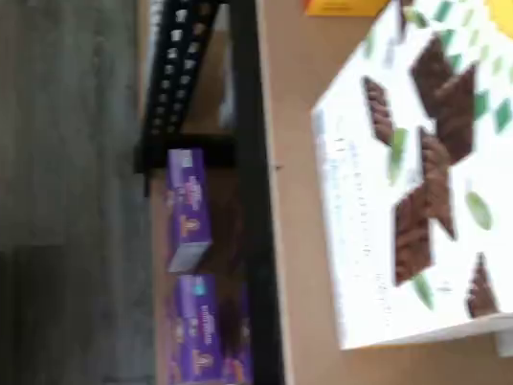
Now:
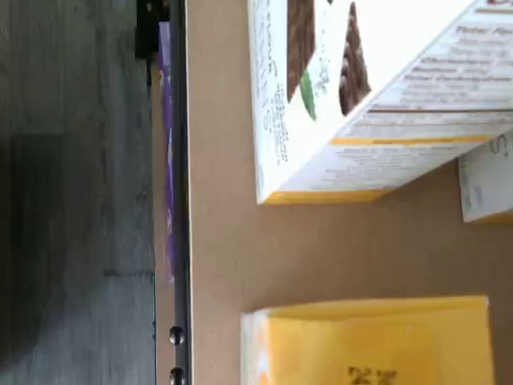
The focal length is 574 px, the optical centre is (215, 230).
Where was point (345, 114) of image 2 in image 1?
[472, 317]
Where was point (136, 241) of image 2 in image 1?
[134, 347]
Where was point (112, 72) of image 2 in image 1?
[111, 186]
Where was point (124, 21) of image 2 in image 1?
[122, 140]
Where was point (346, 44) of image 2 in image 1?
[474, 275]
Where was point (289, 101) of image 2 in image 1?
[396, 286]
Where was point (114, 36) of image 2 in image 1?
[112, 154]
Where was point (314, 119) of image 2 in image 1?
[431, 309]
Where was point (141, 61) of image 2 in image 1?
[138, 175]
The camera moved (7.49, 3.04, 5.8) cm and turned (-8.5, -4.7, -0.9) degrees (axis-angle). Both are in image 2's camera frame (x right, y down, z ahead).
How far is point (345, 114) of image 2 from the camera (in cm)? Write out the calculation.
In image 1: (472, 317)
Lens distortion: small
With the camera's turn undone = (472, 317) rotated by (8.5, 4.7, 0.9) degrees = (526, 237)
Parallax in x = 526 − 345 = 181 px
Pixels from centre = 526 − 215 = 311 px
Depth = (focal length × move right − pixels from centre × move ahead) ÷ parallax = (574 × 7.49 − 311 × 5.8) ÷ 181 = (4299.26 − 1803.8) ÷ 181 = 2495.46 ÷ 181 = 13.8 cm
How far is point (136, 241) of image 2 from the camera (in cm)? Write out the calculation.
In image 1: (134, 347)
Lens distortion: small
With the camera's turn undone = (134, 347) rotated by (8.5, 4.7, 0.9) degrees = (182, 259)
Parallax in x = 182 − 136 = 46 px
Pixels from centre = 182 − 215 = -33 px
Depth = (focal length × move right − pixels from centre × move ahead) ÷ parallax = (574 × 7.49 − (-33) × 5.8) ÷ 46 = (4299.26 − (-191.4)) ÷ 46 = 4490.66 ÷ 46 = 97.6 cm
